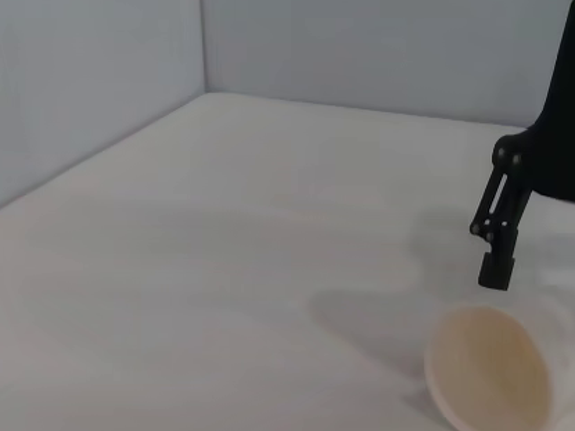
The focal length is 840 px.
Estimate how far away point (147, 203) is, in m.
0.650
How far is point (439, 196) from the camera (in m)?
0.693
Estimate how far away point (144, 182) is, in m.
0.687
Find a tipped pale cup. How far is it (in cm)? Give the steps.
Pixel: (493, 376)
Edges: (440, 320), (572, 405)
Span in pixels = sqrt((572 - 440)^2 + (405 - 320)^2) = 157 px
Physical span ≈ 8.5 cm
Distance from the camera = focal length * physical span / span in pixels = 840 * 8.5 / 157 = 45.5 cm
